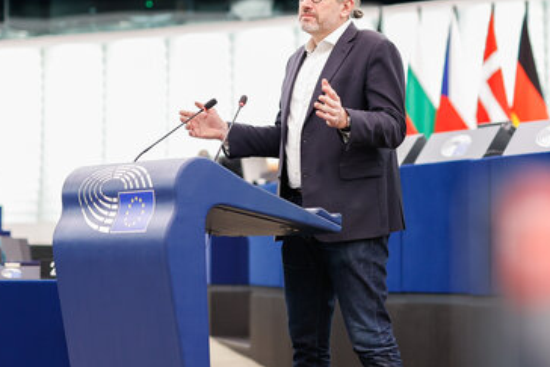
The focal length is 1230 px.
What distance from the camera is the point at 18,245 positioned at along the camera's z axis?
9.21 m

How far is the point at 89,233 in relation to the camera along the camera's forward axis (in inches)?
104

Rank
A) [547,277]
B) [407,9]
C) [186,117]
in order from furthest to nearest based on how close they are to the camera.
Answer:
[407,9], [186,117], [547,277]

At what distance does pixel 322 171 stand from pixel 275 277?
416 cm

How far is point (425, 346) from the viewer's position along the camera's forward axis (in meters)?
5.48

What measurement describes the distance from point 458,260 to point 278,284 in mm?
2078

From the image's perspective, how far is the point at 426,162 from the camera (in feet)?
19.4

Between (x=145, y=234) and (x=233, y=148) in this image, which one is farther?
(x=233, y=148)

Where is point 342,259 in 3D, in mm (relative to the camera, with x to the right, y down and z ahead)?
(166, 186, 3033)

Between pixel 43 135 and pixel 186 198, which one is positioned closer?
pixel 186 198

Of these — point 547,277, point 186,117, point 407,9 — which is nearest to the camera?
point 547,277

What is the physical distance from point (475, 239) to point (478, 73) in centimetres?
900

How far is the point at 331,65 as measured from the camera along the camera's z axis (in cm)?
320

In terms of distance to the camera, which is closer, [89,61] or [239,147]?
[239,147]

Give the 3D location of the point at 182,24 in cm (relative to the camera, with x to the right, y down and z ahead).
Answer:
(-121, -207, 1595)

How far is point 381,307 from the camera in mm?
3050

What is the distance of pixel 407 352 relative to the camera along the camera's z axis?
5.60 meters

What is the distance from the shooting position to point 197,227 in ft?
8.01

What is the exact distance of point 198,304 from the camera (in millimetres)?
2431

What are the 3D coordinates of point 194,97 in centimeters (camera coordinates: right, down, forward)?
(-109, -117, 1658)

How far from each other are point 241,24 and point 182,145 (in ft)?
5.78

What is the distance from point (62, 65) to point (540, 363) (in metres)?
16.6

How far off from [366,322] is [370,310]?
3 cm
